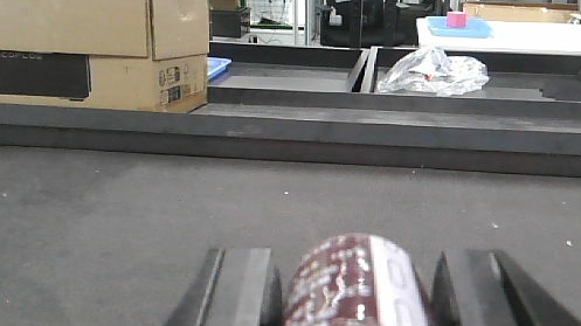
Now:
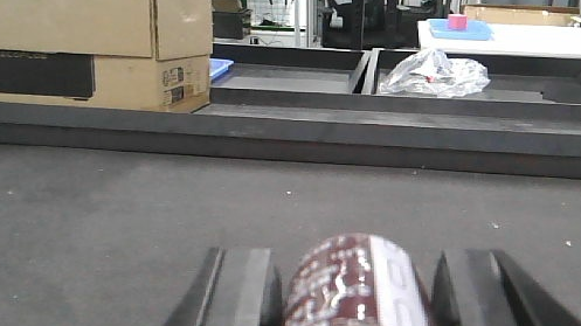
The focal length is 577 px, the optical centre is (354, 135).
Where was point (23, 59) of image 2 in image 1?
[18, 59]
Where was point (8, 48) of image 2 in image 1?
[3, 48]
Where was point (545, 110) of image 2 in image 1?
[545, 108]
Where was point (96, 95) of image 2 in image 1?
[92, 95]
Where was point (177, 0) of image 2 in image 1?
out of view
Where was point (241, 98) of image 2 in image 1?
[238, 98]
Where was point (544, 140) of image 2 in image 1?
[544, 139]
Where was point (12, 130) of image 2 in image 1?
[7, 131]
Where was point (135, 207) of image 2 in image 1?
[131, 208]
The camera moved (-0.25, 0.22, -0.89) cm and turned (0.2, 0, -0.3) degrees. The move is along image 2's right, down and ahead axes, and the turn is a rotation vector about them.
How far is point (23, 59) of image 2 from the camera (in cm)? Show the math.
In image 1: (18, 59)
Lens distortion: small
With the camera's turn undone = (18, 59) rotated by (-0.2, 0, 0.3) degrees = (19, 59)
Shift in x = 19 − 23 = -4 px, too small to triangulate
Depth by eye ≈ 96.7 cm
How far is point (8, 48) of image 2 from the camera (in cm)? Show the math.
In image 1: (3, 48)
Lens distortion: small
With the camera's turn undone = (3, 48) rotated by (-0.2, 0, 0.3) degrees = (4, 48)
Shift in x = 4 − 8 = -4 px, too small to triangulate
Depth by eye ≈ 96.0 cm
